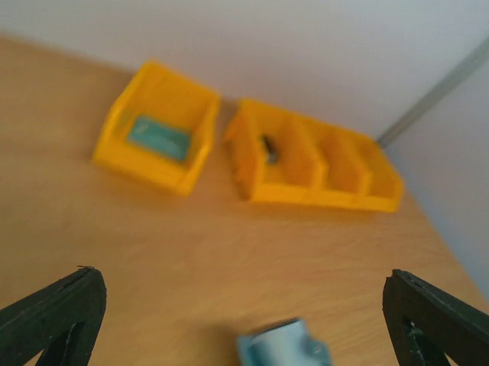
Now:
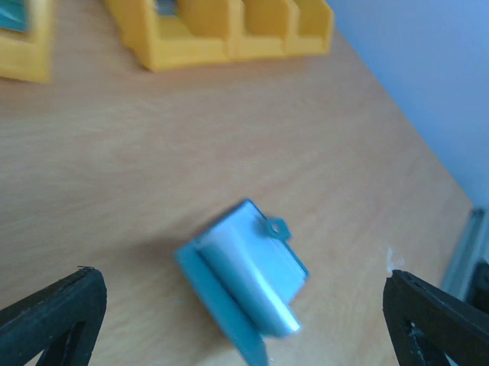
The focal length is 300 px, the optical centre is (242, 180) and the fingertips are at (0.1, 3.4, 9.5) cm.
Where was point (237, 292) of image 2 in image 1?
out of view
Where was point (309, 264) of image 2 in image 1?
out of view
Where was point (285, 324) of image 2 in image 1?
out of view
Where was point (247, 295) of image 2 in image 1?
out of view
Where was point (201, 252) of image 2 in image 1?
[253, 348]
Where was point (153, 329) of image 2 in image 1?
out of view
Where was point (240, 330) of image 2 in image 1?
out of view
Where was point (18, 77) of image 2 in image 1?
[173, 191]
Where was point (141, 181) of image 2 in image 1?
[222, 278]
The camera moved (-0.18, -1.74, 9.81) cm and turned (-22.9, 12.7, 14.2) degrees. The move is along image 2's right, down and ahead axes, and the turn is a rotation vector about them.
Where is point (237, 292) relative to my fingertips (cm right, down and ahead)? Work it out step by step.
Same point in image 1: out of view, so can't triangulate
Depth by eye ≈ 22.9 cm
Right of the camera = (x − centre x) × depth ÷ focal length = (237 − 242) × 22.9 ÷ 300 = -0.4 cm
Down from the camera = (y − centre y) × depth ÷ focal length = (292 − 180) × 22.9 ÷ 300 = 8.5 cm
Offset = (right, down, depth) − fingertips = (-0.4, 8.5, 22.9) − (0.1, 3.4, 9.5) = (-0.5, 5.1, 13.4) cm
Between the fingers? no
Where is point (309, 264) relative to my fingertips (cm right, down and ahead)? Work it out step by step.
Same point in image 1: out of view, so can't triangulate
Depth by eye ≈ 32.6 cm
Right of the camera = (x − centre x) × depth ÷ focal length = (309 − 242) × 32.6 ÷ 300 = 7.3 cm
Down from the camera = (y − centre y) × depth ÷ focal length = (264 − 180) × 32.6 ÷ 300 = 9.1 cm
Offset = (right, down, depth) − fingertips = (7.3, 9.1, 32.6) − (0.1, 3.4, 9.5) = (7.2, 5.7, 23.1) cm
Between the fingers? no
